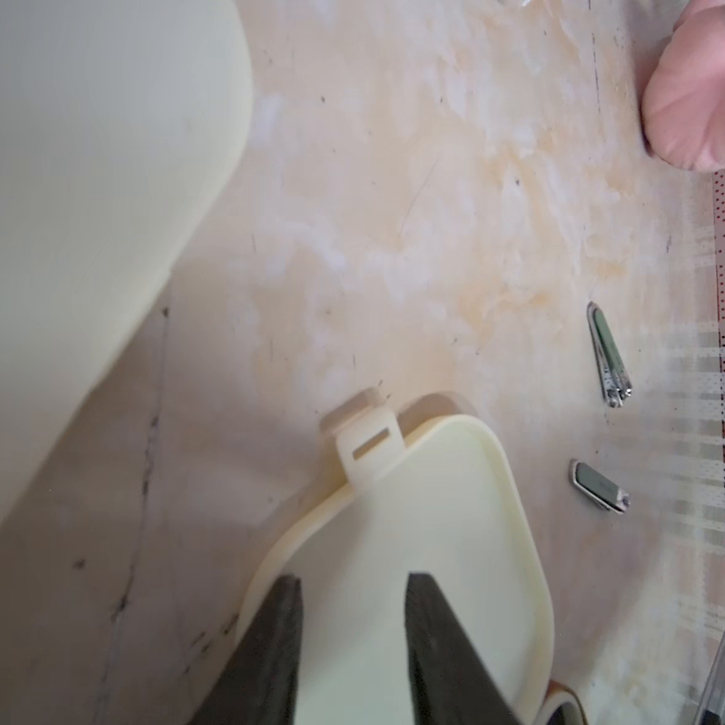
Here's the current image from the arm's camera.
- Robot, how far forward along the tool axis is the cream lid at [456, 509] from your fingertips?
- 42 millimeters.
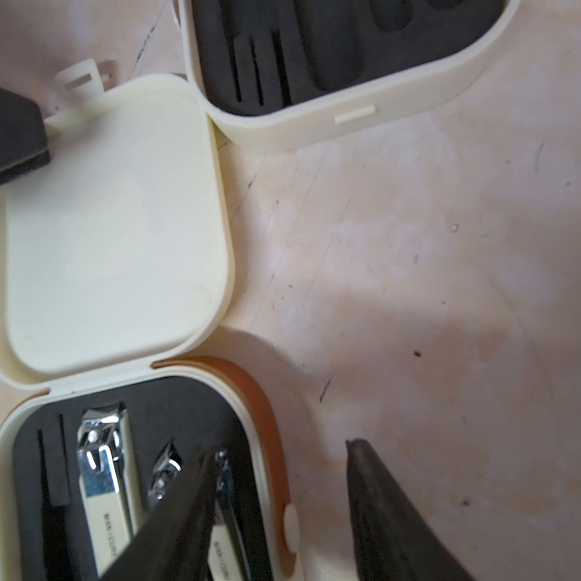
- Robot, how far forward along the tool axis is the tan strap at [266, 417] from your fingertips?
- 19 millimeters.
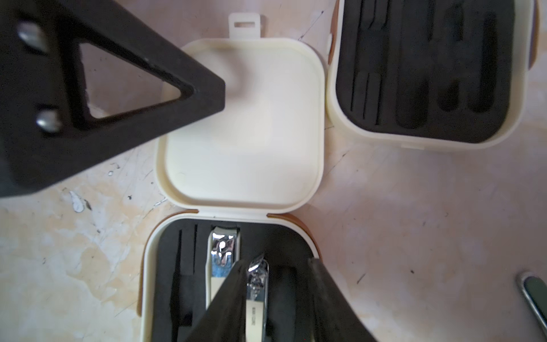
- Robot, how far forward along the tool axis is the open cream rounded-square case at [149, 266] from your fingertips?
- 20 millimeters.
